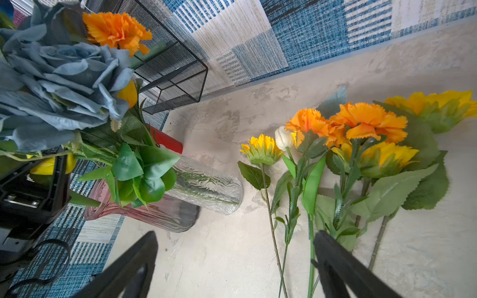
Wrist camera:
Which way does the orange carnation seen at (116, 28) slide in the picture if it's pulled toward the white tulip seen at (284, 137), left or right? Return JSON.
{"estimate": "right"}

If this photo were turned upside down, which would then appear lower in it: the white tulip seen at (284, 137) or the orange carnation seen at (116, 28)? Return JSON.
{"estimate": "the orange carnation"}

Suppose I rotate this shot 90° counterclockwise to make it portrait. Will the pink fluted vase seen at (144, 214) sit lower or higher in the frame than the white tulip seen at (284, 137)? Return JSON.
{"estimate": "lower"}

If this photo were printed and then turned round through a half circle, which side would the pink fluted vase seen at (144, 214) be on, left or right? Return JSON.
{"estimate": "right"}

Sorting objects by depth in ascending order, with depth measured from the camera, which comes last, the white tulip seen at (284, 137) or the orange carnation seen at (116, 28)? Return JSON.
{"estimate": "the white tulip"}

